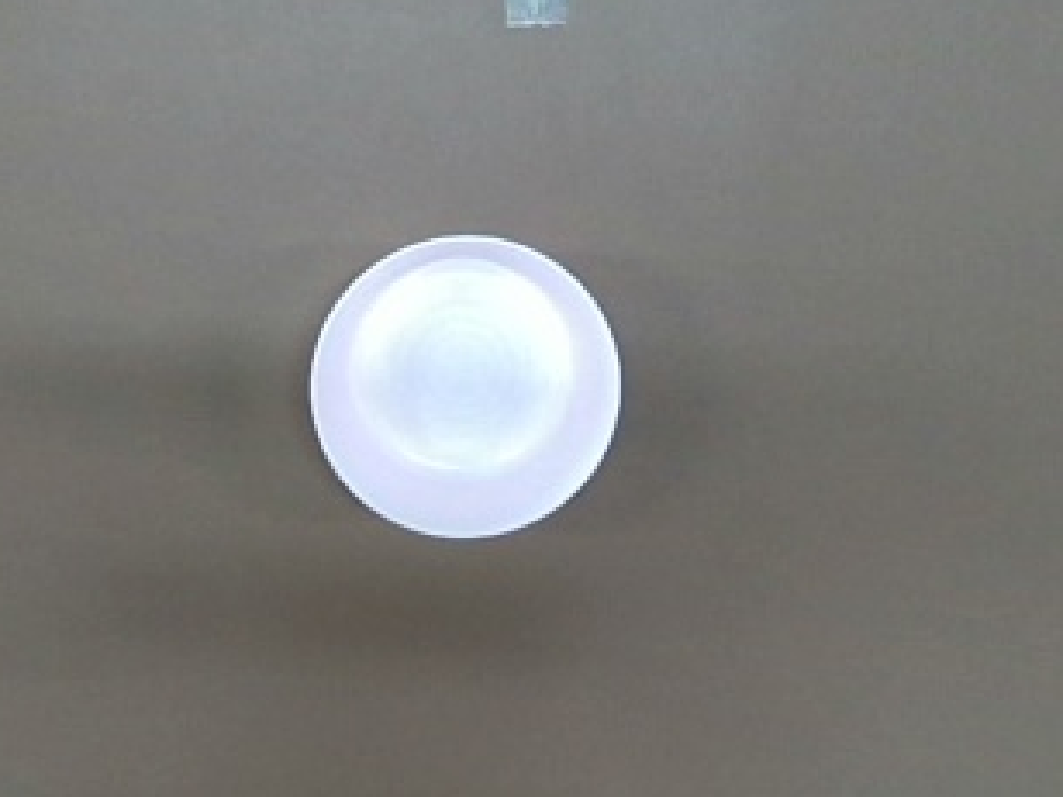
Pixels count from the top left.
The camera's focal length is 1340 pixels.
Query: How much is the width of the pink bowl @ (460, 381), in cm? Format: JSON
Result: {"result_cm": 12.8}
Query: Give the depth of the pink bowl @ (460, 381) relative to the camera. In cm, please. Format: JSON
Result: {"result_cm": 55.6}
